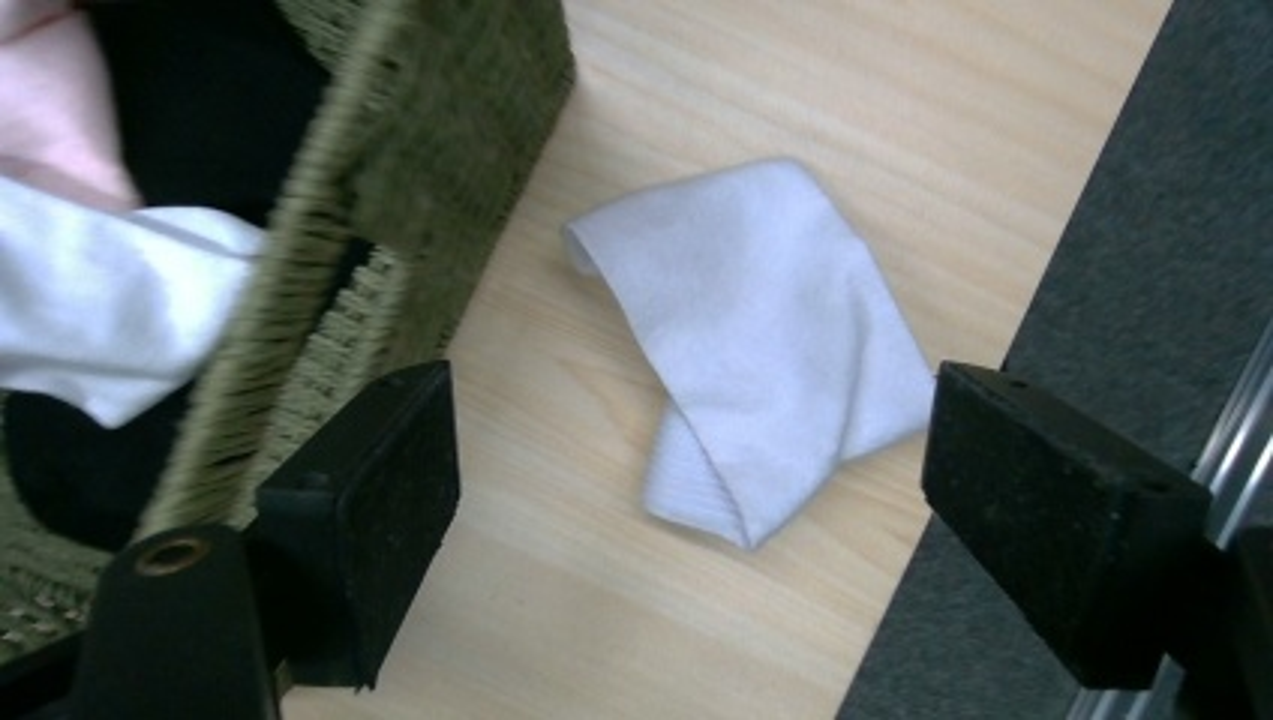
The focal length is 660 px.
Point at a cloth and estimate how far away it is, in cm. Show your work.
Position in the image: (728, 253)
Opposite edges: (707, 174), (806, 499)
Size in pixels = sqrt((806 - 707)^2 + (499 - 174)^2) = 340 px
Physical size: about 11.2 cm
Distance from the camera = focal length * physical size / size in pixels = 660 * 11.2 / 340 = 21.7 cm
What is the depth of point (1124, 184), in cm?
84.9
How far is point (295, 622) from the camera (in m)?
0.067
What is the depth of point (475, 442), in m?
0.237
